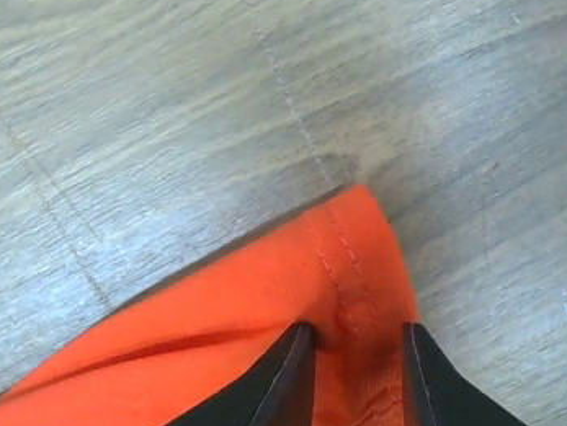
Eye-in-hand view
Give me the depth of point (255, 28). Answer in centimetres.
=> Maybe 16.4 centimetres.
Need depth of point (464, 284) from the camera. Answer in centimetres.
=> 16.8 centimetres, roughly.
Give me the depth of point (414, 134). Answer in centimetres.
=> 16.3 centimetres or so.
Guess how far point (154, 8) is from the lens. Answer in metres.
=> I'd say 0.166 metres.
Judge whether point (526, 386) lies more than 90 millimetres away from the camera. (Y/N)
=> Y.
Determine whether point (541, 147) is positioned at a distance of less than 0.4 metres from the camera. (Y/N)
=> Y.
